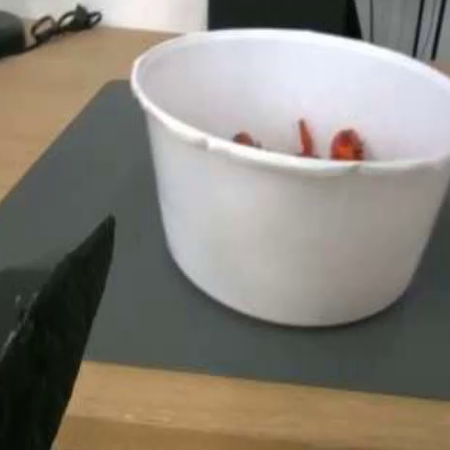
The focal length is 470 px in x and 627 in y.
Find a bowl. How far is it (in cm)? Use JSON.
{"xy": [292, 238], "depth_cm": 24.2}
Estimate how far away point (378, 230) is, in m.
0.246
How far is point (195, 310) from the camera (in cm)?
29.0
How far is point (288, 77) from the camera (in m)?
0.411
